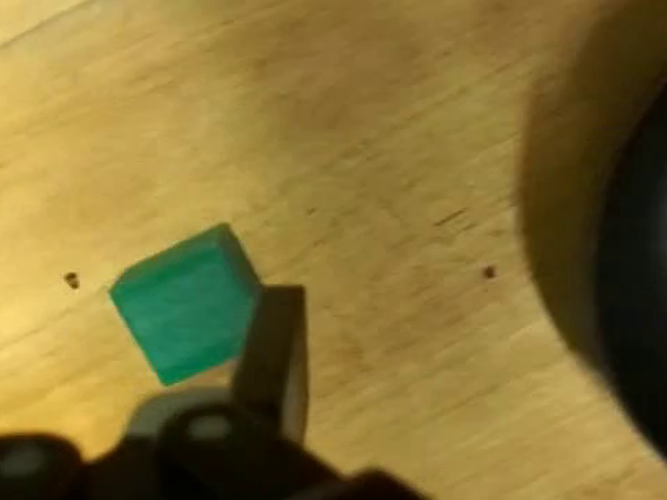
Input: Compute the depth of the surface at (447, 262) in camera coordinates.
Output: About 37.7 cm.
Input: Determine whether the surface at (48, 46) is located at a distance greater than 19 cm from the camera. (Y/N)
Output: Y.
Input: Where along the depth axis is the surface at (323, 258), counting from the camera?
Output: Somewhere near 37.8 cm.
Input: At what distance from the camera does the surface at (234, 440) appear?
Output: It's roughly 10.8 cm from the lens.
